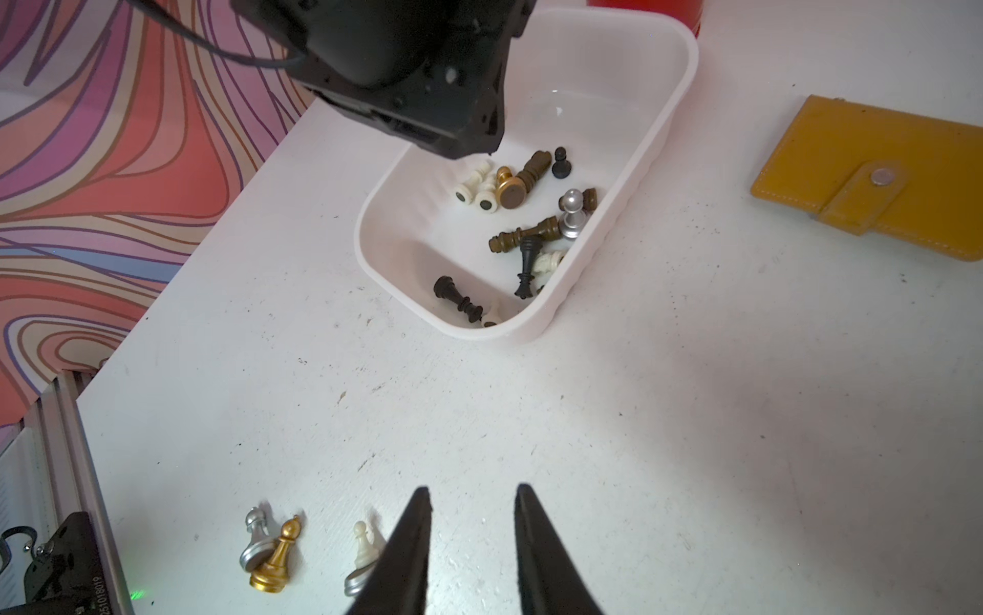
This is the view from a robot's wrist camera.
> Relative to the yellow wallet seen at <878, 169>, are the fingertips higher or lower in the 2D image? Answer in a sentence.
The fingertips are lower in the 2D image.
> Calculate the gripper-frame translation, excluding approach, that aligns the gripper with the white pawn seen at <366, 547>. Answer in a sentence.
Depth aside, aligning with the white pawn seen at <366, 547> needs a move of 7.3 centimetres left and 14.9 centimetres down.
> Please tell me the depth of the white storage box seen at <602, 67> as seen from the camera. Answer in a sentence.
The camera is separated from the white storage box seen at <602, 67> by 28.2 centimetres.
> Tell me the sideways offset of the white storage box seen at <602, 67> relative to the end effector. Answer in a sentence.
The arm's lateral step to align the jaws with the white storage box seen at <602, 67> is 10.2 centimetres right.
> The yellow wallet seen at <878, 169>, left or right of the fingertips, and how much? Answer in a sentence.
Lining my fingers up with the yellow wallet seen at <878, 169> takes a sideways move of 23.0 centimetres right.
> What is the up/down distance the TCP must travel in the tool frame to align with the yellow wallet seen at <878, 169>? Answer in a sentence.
The TCP, moving up or down in the tool frame to center on the yellow wallet seen at <878, 169>, needs to go 6.5 centimetres up.
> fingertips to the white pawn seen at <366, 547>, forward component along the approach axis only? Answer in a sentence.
In the pointing direction, the distance still to close between the jaws and the white pawn seen at <366, 547> is 7.5 centimetres.
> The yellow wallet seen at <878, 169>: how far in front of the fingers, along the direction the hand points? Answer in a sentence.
Projected onto the approach axis, the distance from the fingertips to the yellow wallet seen at <878, 169> comes to 14.8 centimetres.
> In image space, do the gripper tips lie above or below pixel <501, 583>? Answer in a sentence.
The gripper tips appear above pixel <501, 583> in the 2D image.
